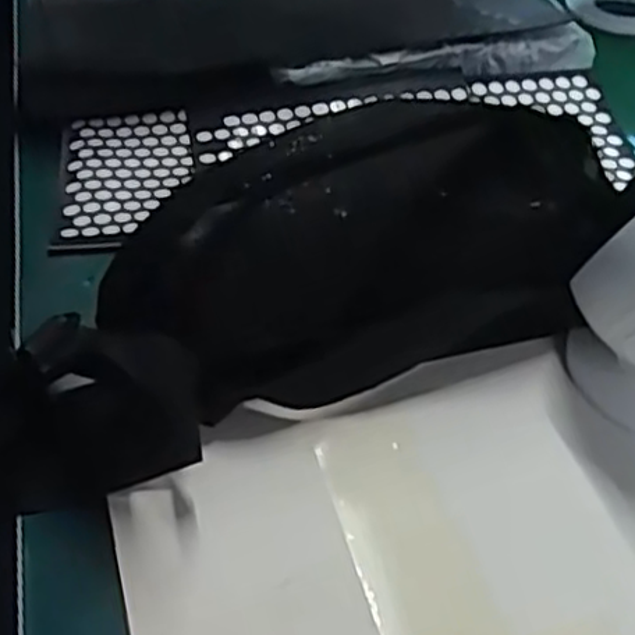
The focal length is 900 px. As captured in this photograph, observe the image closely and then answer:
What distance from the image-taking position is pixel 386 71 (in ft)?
1.897

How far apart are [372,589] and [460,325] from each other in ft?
0.430

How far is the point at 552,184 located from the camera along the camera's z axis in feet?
1.354

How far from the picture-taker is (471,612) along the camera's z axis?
336mm

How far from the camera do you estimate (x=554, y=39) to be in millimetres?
595

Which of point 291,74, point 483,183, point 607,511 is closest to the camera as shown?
point 607,511

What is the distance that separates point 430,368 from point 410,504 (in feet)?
0.253

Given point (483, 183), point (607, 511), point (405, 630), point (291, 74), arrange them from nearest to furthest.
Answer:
point (405, 630) < point (607, 511) < point (483, 183) < point (291, 74)

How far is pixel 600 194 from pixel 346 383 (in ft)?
0.480

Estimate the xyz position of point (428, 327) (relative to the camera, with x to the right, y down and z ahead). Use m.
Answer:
(0.050, 0.004, 0.410)

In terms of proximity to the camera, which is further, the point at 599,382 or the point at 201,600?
the point at 599,382

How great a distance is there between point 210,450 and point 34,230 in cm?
18.7

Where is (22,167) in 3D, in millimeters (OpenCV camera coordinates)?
(-181, -92, 547)

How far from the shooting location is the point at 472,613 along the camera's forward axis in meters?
0.335

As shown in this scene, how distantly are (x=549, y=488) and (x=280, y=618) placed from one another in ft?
0.402

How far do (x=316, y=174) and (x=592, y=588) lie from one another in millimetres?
199

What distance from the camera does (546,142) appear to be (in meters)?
0.409

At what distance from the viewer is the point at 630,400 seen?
415mm

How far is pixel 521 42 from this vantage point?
592 millimetres

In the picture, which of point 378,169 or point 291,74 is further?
point 291,74

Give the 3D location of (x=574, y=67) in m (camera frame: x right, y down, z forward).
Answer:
(0.172, -0.167, 0.600)

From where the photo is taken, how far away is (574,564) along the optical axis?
0.354 metres

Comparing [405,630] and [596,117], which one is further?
[596,117]
